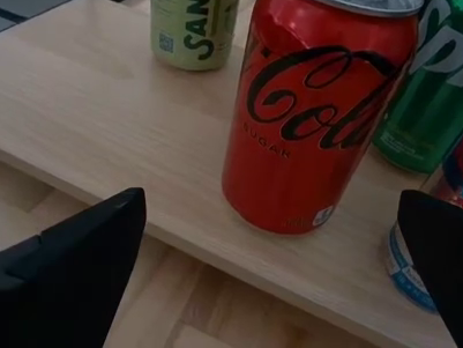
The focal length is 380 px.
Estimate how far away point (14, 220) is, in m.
0.229
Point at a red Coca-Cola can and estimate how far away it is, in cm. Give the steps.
Pixel: (315, 94)
Opposite edges: (242, 65), (391, 94)
Apparent size = √((391 − 242)² + (94 − 65)²) = 152 px
True size ≈ 5.8 cm
Depth = focal length × true size ÷ apparent size = 380 × 5.8 ÷ 152 = 14.5 cm
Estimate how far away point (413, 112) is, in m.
0.225
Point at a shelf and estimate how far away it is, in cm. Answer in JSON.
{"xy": [44, 105], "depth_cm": 24.5}
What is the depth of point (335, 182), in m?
0.167
